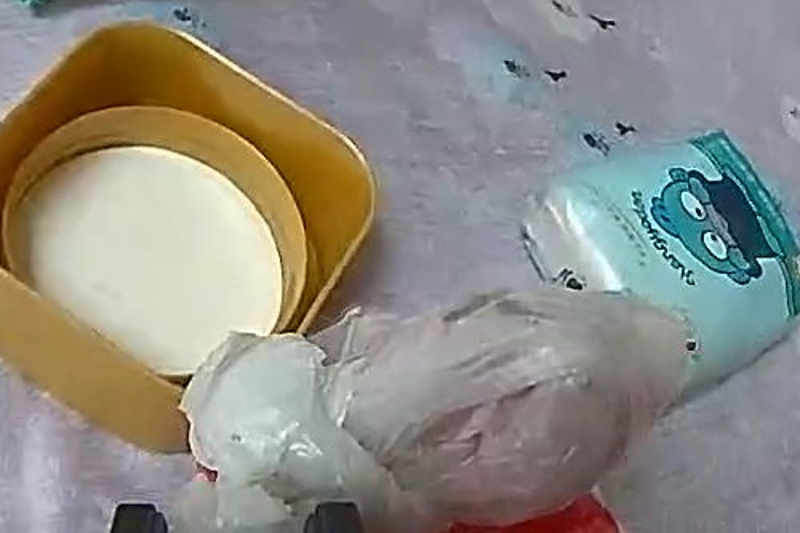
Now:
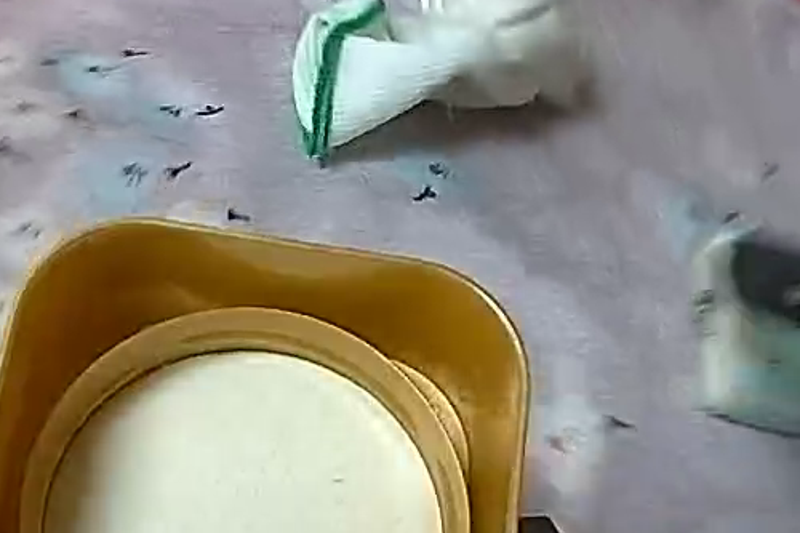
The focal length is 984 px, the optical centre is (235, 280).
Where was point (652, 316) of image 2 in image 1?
[455, 194]
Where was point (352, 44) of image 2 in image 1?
out of view
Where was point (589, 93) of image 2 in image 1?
out of view
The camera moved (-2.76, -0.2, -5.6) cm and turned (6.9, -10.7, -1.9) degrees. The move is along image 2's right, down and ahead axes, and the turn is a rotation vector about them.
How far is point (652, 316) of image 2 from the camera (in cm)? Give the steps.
In image 1: (455, 194)
Lens distortion: too large to triangulate
Depth by eye: about 26.7 cm
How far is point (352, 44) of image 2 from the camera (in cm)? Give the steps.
In image 1: out of view, so can't triangulate
Depth by eye: about 27.0 cm
